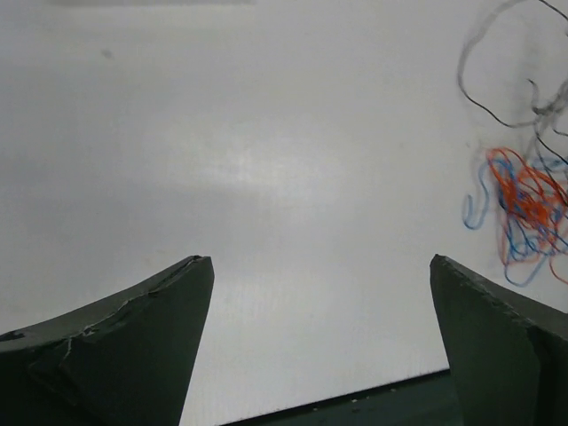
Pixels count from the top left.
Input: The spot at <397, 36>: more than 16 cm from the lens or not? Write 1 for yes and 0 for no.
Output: 1
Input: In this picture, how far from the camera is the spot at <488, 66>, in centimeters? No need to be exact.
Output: The depth is 35 cm.
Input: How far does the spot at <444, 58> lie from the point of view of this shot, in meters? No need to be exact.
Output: The depth is 0.33 m.
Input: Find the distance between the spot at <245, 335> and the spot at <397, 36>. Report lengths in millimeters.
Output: Roughly 277 mm in a straight line.
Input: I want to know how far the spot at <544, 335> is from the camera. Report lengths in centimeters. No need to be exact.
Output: Depth: 7 cm.
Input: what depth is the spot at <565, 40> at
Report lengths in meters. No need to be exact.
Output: Close to 0.37 m.
